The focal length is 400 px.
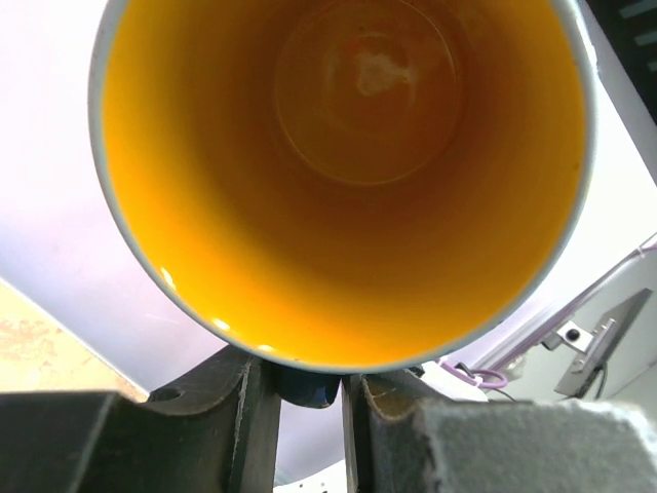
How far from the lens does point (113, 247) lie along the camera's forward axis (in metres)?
0.655

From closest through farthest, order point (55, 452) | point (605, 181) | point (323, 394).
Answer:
point (55, 452), point (323, 394), point (605, 181)

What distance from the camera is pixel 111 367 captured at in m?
0.663

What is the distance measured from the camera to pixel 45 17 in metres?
0.564

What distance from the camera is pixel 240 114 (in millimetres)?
129

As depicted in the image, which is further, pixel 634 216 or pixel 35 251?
pixel 634 216

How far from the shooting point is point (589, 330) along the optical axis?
794 millimetres

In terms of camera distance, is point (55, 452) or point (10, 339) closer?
point (55, 452)

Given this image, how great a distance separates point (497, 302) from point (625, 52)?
2.473m

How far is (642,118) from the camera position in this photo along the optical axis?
1.965 meters

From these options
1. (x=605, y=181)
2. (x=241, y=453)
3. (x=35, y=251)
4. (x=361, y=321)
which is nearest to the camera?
(x=241, y=453)

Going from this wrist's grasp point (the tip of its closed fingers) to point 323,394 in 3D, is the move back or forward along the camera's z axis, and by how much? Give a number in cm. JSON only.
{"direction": "back", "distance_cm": 3.6}

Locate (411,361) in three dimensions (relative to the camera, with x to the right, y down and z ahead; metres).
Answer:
(0.015, 0.022, 0.079)

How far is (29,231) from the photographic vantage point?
0.632 metres

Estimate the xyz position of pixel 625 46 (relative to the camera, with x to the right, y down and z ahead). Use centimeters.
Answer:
(139.4, -97.3, 189.9)

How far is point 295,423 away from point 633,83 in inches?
88.19

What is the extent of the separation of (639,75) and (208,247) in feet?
8.250

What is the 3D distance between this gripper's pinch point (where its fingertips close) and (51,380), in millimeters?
578

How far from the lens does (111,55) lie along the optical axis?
7.1cm

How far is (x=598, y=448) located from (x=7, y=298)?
0.753 metres

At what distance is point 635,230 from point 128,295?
92.0cm

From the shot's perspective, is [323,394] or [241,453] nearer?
[241,453]

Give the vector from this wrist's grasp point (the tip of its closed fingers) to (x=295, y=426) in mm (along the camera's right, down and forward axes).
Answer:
(-71, 328, 646)

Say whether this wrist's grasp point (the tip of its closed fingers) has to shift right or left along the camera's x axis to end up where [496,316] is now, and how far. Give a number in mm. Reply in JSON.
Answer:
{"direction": "right", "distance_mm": 39}

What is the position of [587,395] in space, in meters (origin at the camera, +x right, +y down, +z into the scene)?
(0.381, 0.220, 0.597)

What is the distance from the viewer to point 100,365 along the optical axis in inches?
25.16

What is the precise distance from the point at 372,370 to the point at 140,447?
0.049m
